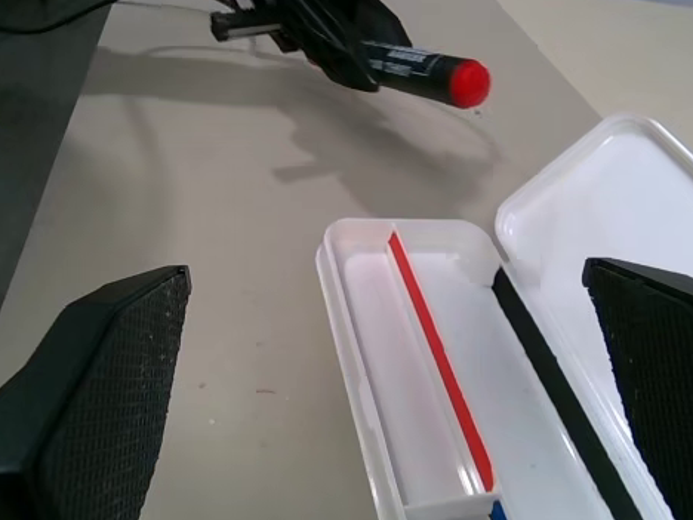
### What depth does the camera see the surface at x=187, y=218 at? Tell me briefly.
Roughly 28.7 centimeters from the viewpoint.

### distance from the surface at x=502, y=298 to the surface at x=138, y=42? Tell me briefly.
Around 30.9 centimeters, point to point.

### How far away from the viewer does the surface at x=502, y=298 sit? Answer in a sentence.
I'd estimate 27.4 centimeters.

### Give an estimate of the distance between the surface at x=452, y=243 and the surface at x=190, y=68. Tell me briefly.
Somewhere around 22.5 centimeters.

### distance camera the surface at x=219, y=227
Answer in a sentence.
It's about 28.6 centimeters away.

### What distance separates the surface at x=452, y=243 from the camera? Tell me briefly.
Somewhere near 29.4 centimeters.

